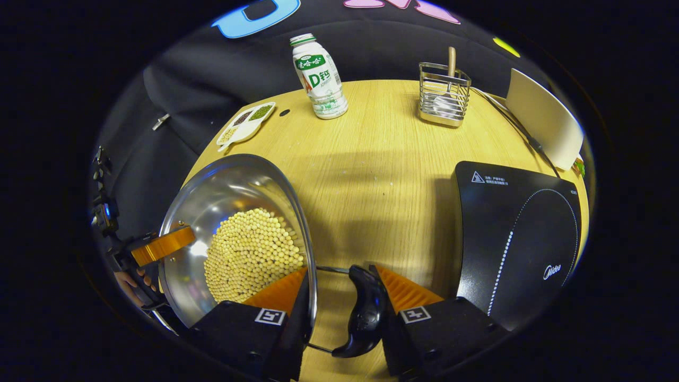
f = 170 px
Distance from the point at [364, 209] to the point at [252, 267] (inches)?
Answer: 6.5 in.
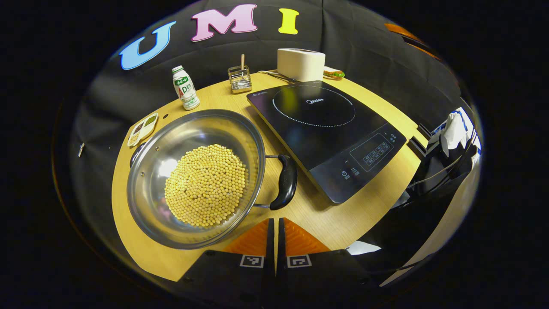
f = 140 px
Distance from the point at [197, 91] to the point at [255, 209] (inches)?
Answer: 25.5 in.
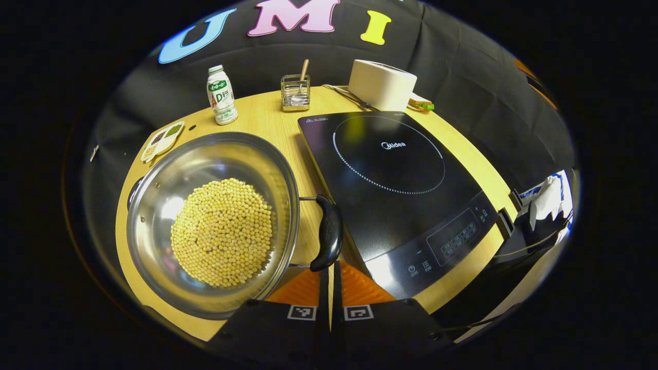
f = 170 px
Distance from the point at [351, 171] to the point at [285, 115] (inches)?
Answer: 11.9 in.
